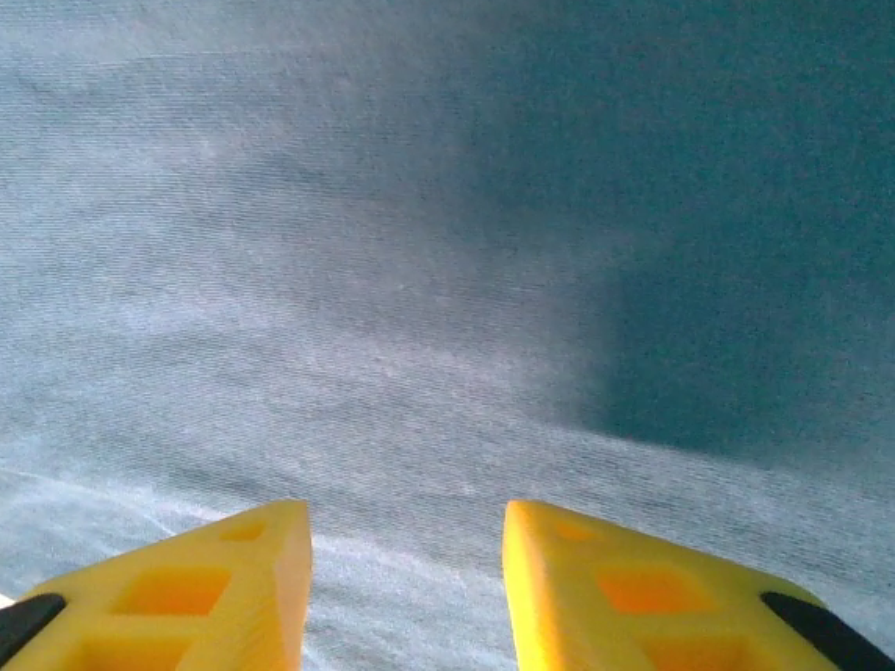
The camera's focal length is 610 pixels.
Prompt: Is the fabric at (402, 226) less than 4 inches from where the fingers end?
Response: Yes.

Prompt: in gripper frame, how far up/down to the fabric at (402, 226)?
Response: Up by 1.5 inches.

